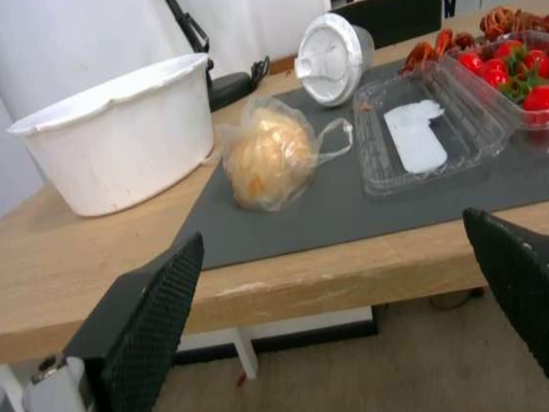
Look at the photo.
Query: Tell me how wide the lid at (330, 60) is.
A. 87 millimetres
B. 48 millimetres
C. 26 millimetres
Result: A
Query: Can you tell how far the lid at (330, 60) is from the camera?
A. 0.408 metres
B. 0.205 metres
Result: A
